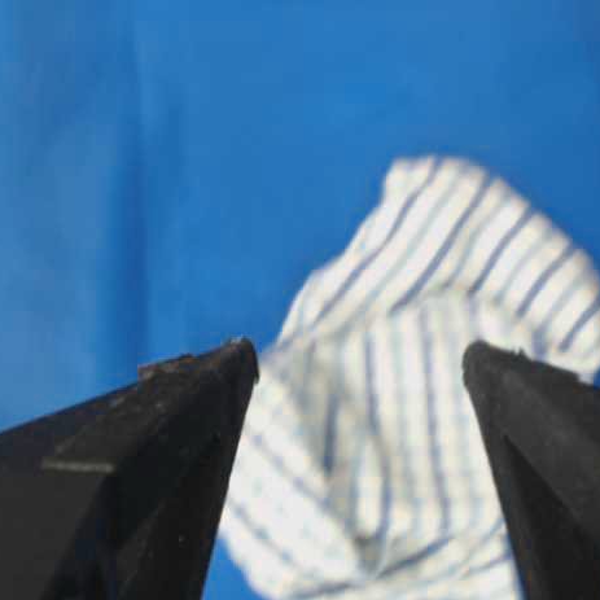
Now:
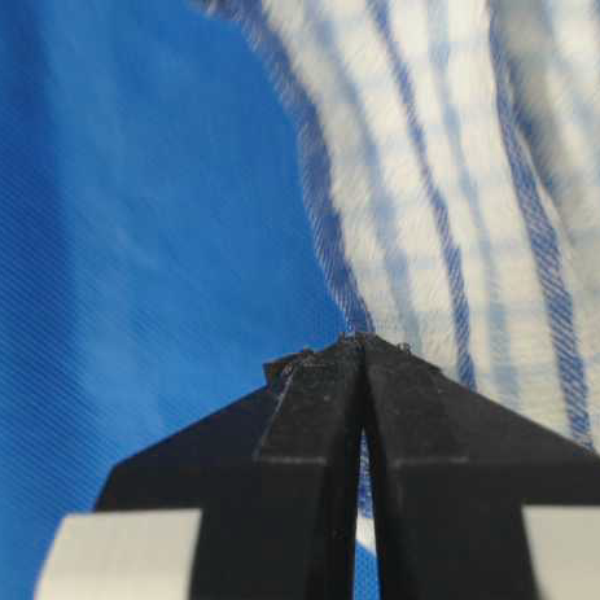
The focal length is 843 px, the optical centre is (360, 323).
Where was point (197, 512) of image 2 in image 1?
on the gripper
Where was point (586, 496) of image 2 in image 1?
on the gripper
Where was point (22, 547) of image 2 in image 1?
on the gripper
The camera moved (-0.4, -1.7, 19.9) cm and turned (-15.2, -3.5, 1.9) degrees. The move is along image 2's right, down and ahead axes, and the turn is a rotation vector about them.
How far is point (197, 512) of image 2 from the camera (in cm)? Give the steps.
Same point in image 1: it moves with the camera, so can't triangulate
Estimated depth ≈ 7.9 cm
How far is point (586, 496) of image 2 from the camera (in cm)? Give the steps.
Same point in image 1: it moves with the camera, so can't triangulate
Estimated depth ≈ 8.2 cm
